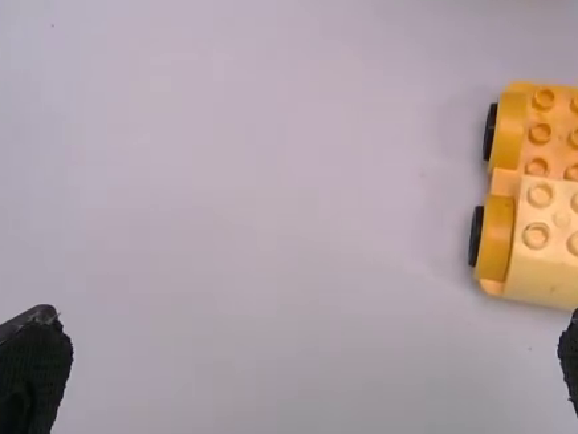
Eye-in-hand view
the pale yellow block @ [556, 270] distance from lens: 193 millimetres
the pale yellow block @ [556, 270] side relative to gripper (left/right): Right
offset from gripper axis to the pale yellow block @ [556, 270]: 92 millimetres right; 53 millimetres down
